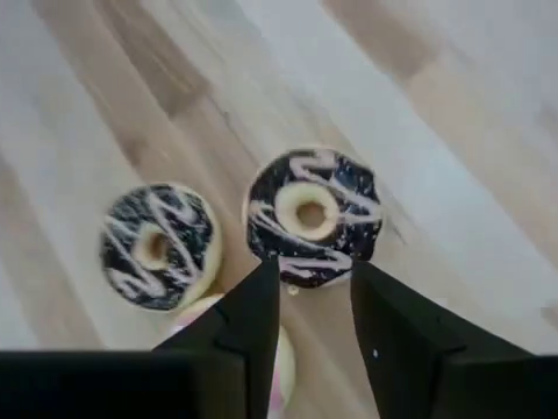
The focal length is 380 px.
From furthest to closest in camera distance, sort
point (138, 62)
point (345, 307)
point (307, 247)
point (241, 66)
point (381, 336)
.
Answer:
point (138, 62), point (241, 66), point (345, 307), point (307, 247), point (381, 336)

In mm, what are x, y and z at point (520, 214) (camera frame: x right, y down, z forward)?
(136, 3, 210)

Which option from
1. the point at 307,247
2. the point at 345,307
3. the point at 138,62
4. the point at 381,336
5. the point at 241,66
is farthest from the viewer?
the point at 138,62

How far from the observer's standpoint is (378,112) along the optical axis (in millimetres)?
237

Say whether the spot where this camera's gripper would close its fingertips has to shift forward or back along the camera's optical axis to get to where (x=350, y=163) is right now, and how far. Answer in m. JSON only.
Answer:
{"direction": "forward", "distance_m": 0.099}

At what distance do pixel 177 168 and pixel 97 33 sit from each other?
0.135 meters

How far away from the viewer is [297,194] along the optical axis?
0.215 meters

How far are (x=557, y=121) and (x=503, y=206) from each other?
0.056m

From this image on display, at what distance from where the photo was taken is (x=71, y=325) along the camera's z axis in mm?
275

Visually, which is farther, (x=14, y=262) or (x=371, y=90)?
(x=14, y=262)

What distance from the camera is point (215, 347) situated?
0.060m

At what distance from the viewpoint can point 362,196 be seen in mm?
203

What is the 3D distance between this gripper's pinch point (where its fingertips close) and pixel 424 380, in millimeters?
49

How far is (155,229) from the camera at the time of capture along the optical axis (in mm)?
235

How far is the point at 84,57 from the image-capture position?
29.9 cm

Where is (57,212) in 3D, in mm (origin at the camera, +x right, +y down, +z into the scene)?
(-170, 2, 289)

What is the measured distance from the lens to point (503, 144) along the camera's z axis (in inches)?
8.52

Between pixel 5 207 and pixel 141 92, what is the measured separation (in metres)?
0.146

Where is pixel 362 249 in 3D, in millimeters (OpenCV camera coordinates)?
(45, 21, 203)

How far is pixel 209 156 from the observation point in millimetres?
262

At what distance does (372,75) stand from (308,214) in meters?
0.101

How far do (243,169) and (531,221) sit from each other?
0.572 ft

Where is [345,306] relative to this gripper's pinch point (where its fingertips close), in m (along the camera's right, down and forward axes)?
(0.029, 0.040, 0.120)

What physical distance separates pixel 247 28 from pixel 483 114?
6.53 inches

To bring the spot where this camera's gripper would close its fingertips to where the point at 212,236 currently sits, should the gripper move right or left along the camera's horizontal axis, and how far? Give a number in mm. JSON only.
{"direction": "left", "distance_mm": 51}

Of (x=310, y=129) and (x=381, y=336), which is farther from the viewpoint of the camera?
(x=310, y=129)

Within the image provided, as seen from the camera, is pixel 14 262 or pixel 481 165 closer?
pixel 481 165
